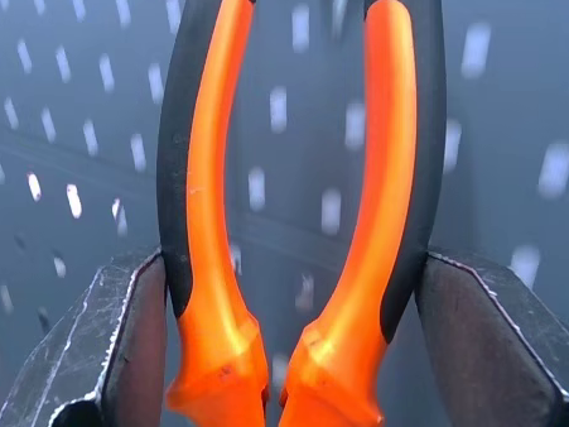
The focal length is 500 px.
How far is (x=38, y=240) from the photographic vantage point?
0.18 metres

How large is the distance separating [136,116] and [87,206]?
0.122 ft

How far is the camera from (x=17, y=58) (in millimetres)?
183

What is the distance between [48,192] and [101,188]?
26 mm

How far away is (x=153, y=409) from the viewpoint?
0.08 m

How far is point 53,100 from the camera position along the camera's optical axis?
0.18m

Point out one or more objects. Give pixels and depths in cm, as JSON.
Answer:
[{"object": "orange-and-black-handled pliers", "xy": [208, 219], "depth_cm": 8.9}]

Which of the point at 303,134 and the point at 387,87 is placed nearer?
the point at 387,87

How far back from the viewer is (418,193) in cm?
8.7

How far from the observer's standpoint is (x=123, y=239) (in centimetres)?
16.7

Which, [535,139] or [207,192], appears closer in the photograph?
[207,192]

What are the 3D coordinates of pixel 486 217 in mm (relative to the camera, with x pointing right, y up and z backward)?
(50, -1, -127)

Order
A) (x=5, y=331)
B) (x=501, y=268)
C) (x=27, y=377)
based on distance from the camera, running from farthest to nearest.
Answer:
(x=5, y=331) → (x=501, y=268) → (x=27, y=377)

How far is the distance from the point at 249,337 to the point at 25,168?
0.452 feet

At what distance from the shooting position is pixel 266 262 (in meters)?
0.15

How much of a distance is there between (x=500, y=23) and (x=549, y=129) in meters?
0.03

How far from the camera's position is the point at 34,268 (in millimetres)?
182

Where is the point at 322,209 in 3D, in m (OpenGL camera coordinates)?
(0.011, 0.001, -0.144)
